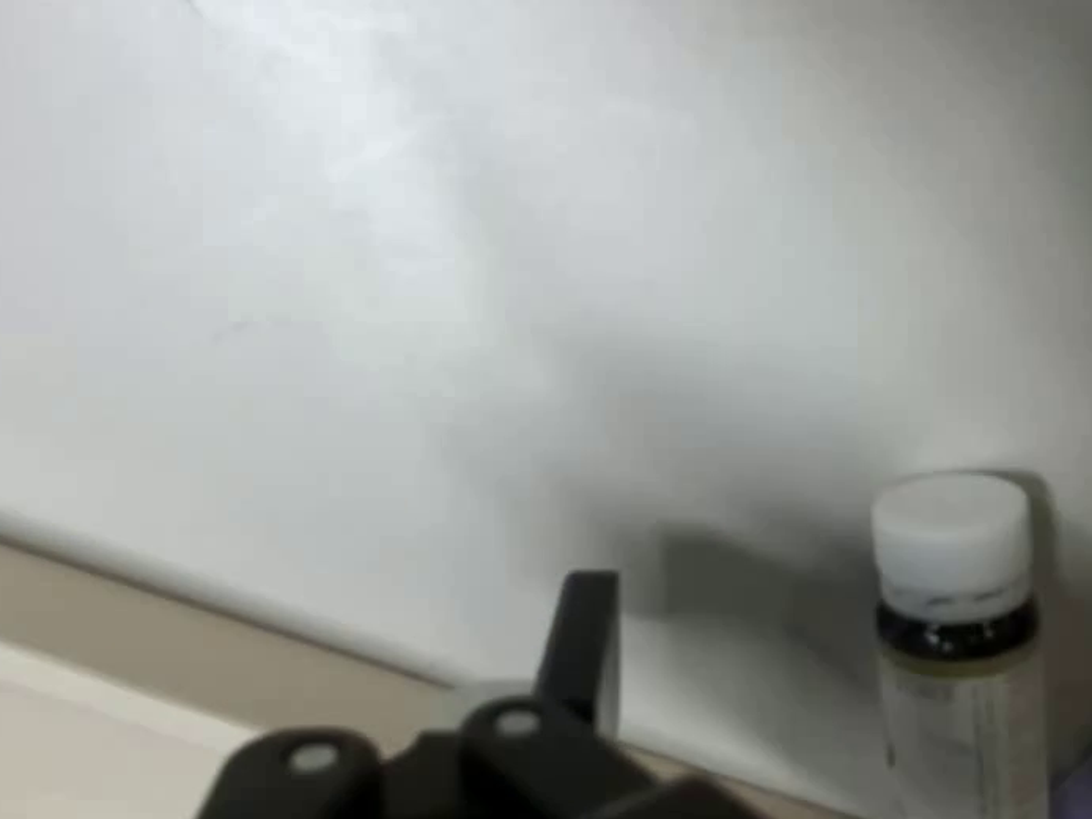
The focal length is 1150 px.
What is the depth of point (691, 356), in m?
0.168
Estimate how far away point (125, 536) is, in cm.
18.2
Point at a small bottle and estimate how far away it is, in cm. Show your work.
Location: (954, 542)
Endpoints: (882, 680), (1042, 669)
Size in pixels = sqrt((1042 - 882)^2 + (680 - 669)^2) = 160 px
Real size: about 2.3 cm
Depth = focal length * real size / size in pixels = 1150 * 2.3 / 160 = 16.5 cm
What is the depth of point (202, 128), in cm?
15.8
